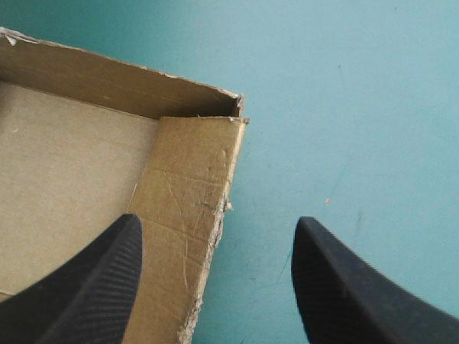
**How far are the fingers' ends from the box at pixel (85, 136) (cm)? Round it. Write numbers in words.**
Twenty-three centimetres.

